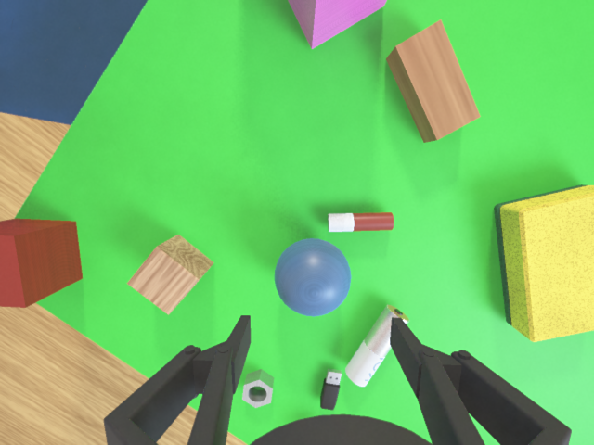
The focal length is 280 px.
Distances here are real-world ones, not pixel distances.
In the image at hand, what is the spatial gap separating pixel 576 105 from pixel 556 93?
0.061ft

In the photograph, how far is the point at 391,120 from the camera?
0.21 meters

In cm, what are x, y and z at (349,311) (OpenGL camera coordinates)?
(4.6, -7.9, -24.3)

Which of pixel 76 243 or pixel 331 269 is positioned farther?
pixel 76 243

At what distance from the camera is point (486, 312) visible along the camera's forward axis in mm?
241

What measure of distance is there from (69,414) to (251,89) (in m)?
1.37

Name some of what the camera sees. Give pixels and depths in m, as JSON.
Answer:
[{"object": "plug", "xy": [330, 389], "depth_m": 0.247}, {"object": "nut", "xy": [257, 394], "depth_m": 0.255}, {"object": "battery", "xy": [360, 222], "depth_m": 0.212}, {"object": "block", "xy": [432, 83], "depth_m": 0.185}, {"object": "sponge", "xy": [548, 261], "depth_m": 0.201}, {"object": "cube", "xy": [170, 273], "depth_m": 0.198}]

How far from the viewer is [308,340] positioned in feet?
0.82

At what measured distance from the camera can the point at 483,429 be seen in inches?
10.42

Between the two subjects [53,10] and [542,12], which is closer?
[542,12]

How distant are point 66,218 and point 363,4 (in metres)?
0.28

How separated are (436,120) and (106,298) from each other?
0.992 ft

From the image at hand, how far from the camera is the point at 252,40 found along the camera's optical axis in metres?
0.20

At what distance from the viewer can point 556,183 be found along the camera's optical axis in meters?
0.22

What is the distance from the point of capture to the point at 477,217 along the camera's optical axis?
0.22m

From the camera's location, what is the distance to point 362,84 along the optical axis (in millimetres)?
206

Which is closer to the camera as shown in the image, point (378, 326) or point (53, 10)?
point (378, 326)

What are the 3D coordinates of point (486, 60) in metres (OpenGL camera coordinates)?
(0.138, 0.118, -0.201)
